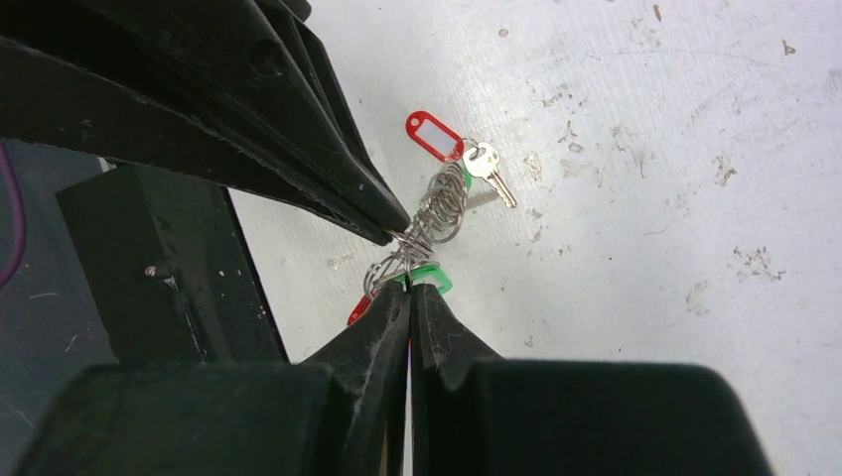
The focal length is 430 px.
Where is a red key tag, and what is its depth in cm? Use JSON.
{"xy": [428, 131], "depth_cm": 32.2}
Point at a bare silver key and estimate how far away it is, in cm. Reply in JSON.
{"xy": [481, 158], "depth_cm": 31.9}
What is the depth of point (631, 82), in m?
0.309
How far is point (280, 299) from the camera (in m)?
0.335
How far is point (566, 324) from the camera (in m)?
0.316
